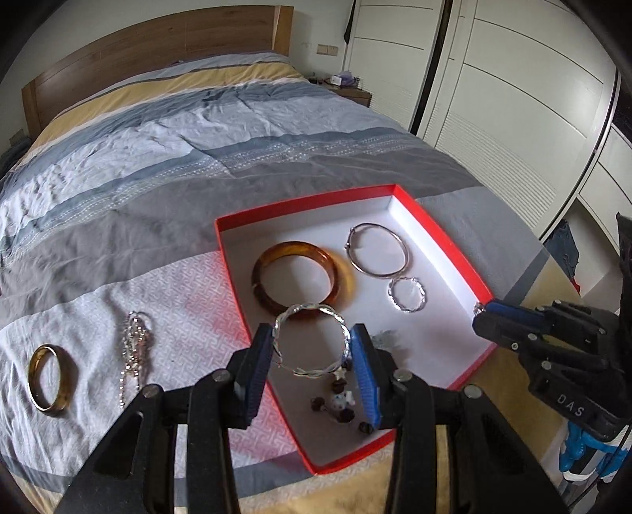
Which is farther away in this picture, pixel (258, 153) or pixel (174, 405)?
Pixel (258, 153) lies farther out.

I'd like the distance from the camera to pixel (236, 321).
I'd say 18.2 cm.

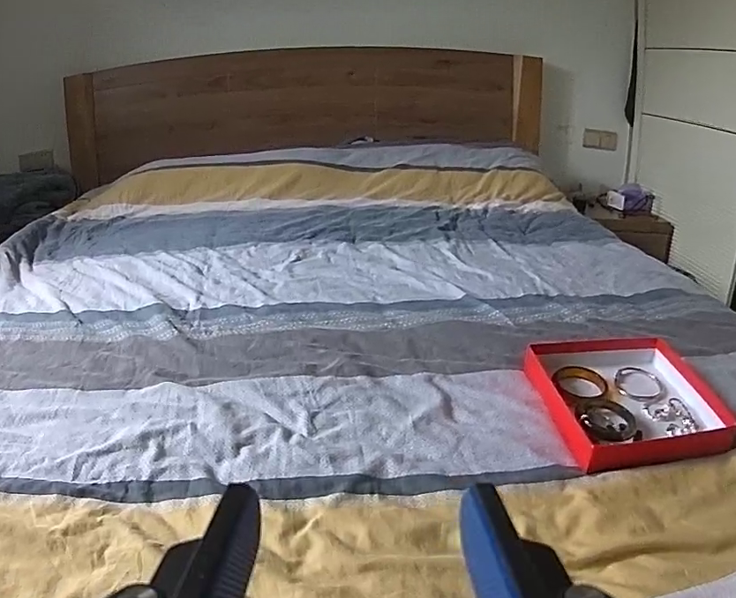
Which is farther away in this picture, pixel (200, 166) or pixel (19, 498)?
Pixel (200, 166) lies farther out.

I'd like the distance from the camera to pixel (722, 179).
I'd say 159.9 cm.

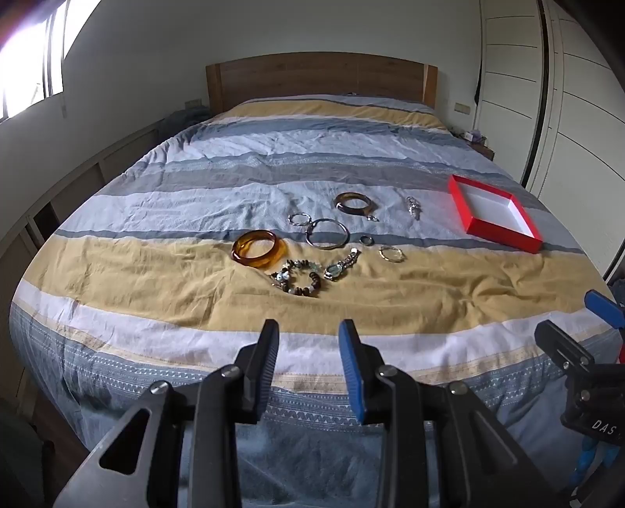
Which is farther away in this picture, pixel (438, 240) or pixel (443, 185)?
Pixel (443, 185) lies farther out.

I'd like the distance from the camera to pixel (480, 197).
I'd say 49.6 cm.

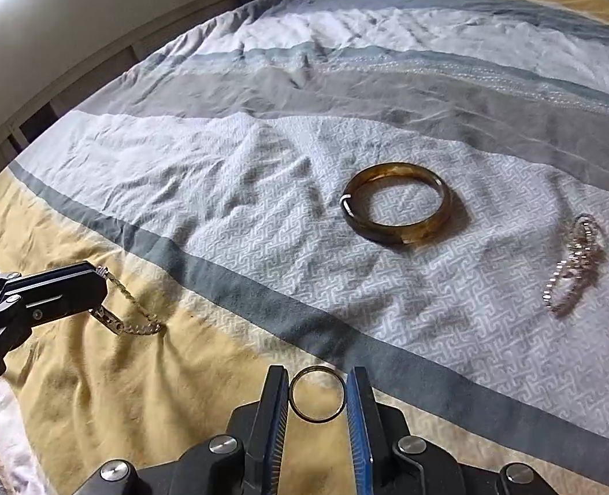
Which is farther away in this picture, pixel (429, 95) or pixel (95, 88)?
Pixel (95, 88) lies farther out.

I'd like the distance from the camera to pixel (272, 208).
I'd say 26.3 cm.

